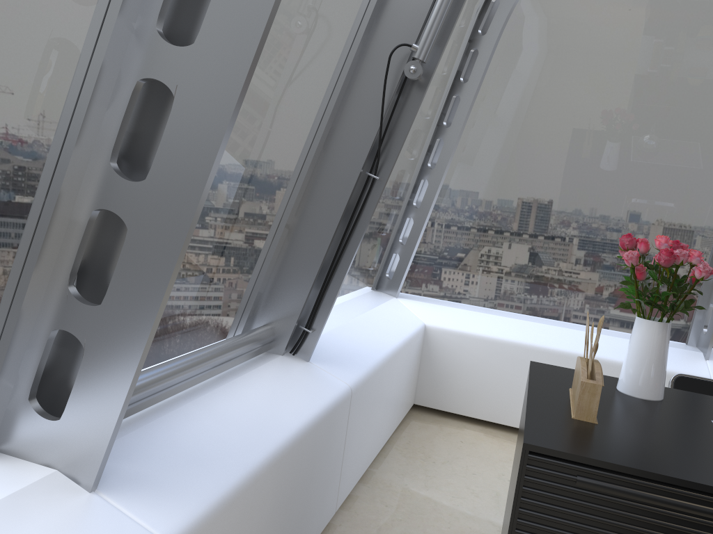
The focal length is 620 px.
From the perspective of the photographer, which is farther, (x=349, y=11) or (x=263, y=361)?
(x=263, y=361)

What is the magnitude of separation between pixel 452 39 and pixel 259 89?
212 cm

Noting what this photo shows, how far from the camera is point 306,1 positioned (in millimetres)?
1924

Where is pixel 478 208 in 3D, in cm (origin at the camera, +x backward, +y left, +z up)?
(-442, -87, 42)

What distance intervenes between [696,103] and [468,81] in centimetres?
138

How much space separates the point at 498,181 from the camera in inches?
169

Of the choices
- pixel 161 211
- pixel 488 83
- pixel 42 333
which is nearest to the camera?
pixel 161 211

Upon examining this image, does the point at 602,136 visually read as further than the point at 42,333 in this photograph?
Yes

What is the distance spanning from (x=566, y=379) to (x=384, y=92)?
1.31m

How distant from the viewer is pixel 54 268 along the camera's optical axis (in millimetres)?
1384

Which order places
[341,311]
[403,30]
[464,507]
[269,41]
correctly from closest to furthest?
[269,41]
[403,30]
[464,507]
[341,311]

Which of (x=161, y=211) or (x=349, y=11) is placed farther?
(x=349, y=11)

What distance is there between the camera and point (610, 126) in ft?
13.0

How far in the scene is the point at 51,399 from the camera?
1.52m

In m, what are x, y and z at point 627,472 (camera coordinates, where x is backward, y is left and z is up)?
(-1.58, -0.69, -0.52)

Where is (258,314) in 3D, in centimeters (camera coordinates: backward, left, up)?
(-265, 42, -20)

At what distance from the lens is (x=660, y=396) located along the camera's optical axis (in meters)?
2.23

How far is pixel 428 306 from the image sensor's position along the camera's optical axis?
452cm

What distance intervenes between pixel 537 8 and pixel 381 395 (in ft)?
8.43

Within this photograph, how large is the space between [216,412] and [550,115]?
10.1 feet

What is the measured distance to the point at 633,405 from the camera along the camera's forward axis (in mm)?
2144

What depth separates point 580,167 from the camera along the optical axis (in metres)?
4.10

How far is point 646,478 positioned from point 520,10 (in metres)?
3.17
